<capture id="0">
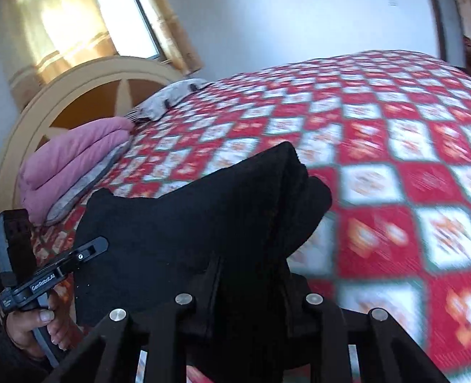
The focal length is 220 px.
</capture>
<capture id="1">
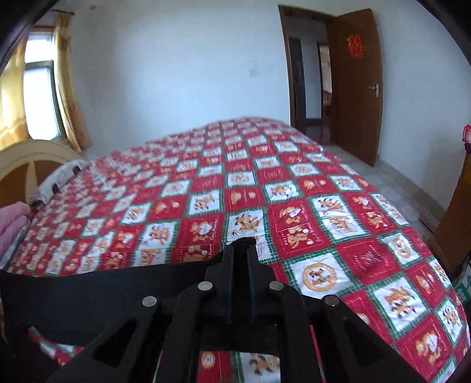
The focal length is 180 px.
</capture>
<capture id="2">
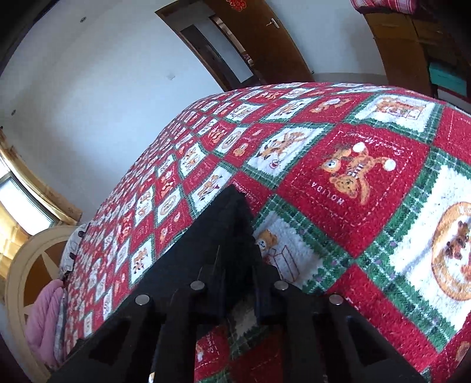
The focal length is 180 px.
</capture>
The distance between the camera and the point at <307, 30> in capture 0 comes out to 164.1 centimeters.
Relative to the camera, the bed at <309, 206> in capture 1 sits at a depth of 37.6 centimeters.
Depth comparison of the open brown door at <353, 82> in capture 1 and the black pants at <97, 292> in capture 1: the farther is the open brown door.
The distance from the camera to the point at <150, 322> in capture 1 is 5.2 centimeters.
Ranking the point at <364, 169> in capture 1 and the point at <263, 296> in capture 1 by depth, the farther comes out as the point at <364, 169> in capture 1.
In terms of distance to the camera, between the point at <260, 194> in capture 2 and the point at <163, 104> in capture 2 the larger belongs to the point at <163, 104> in capture 2.
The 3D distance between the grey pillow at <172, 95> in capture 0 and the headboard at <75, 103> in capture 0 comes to 58.4 centimeters.
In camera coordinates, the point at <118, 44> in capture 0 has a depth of 128.0 centimeters.
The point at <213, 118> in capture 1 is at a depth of 200.9 centimeters.
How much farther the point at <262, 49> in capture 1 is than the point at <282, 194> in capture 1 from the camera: 111.5 centimeters.
